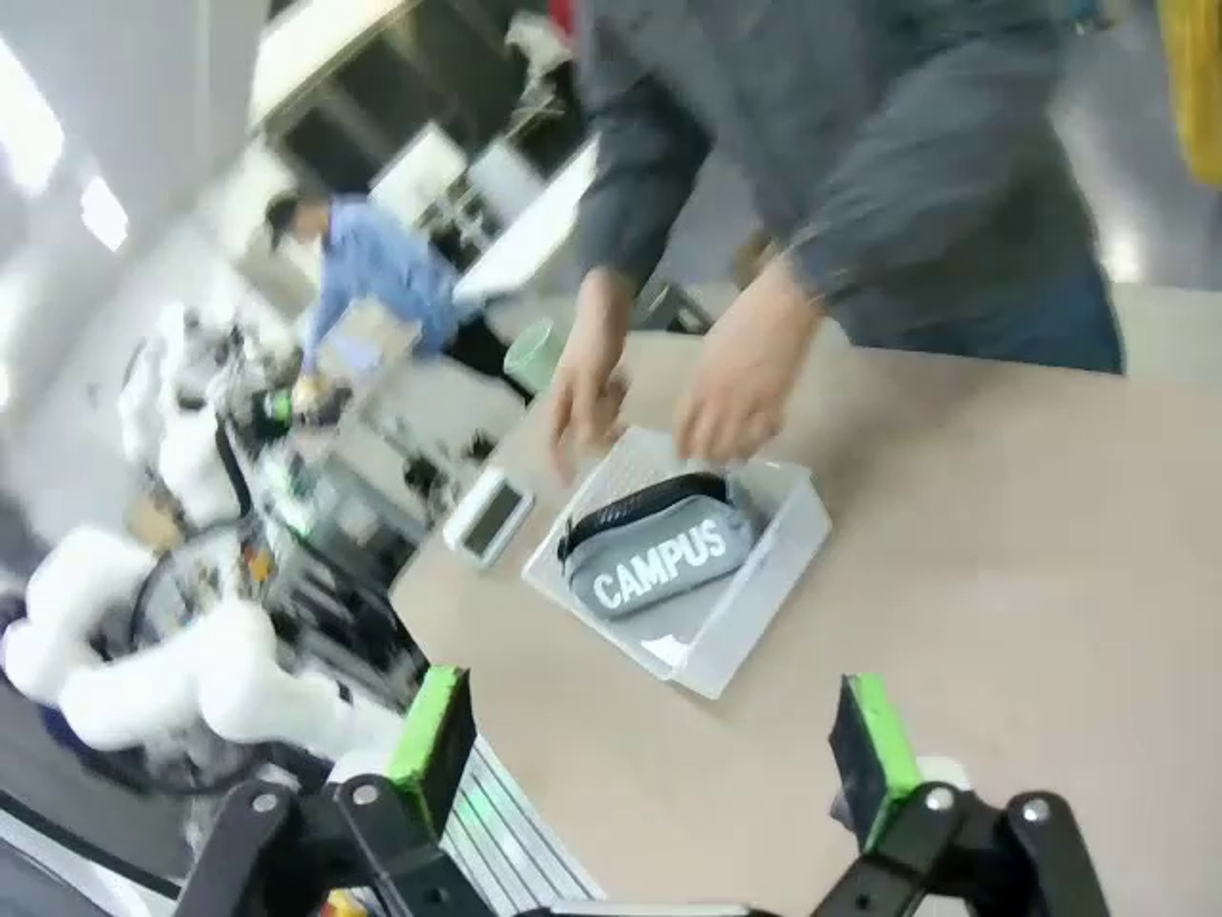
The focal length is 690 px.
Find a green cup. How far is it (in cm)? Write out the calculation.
Position in the image: (531, 358)
Opposite edges: (520, 383), (551, 320)
Size in pixels = sqrt((551 - 520)^2 + (383 - 320)^2) = 70 px
Real size: about 10.0 cm
Distance from the camera = focal length * real size / size in pixels = 690 * 10.0 / 70 = 98.6 cm
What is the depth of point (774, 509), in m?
0.633
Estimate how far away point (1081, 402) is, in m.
0.490
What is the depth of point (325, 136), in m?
4.685
